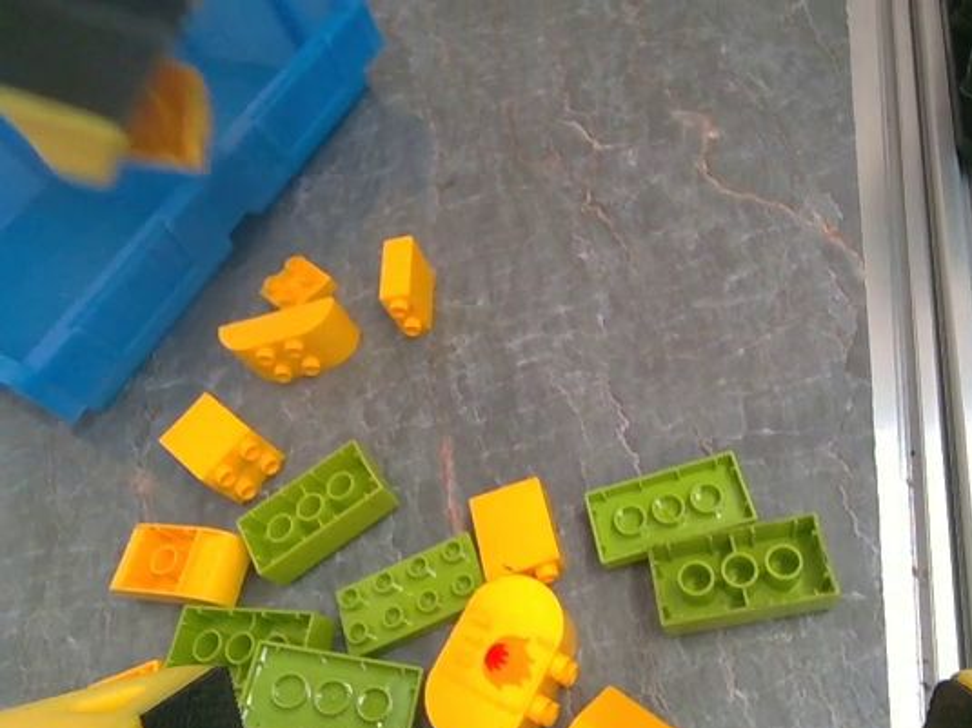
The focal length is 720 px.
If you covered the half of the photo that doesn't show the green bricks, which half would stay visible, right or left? Right
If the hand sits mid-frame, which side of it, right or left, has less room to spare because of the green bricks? Right
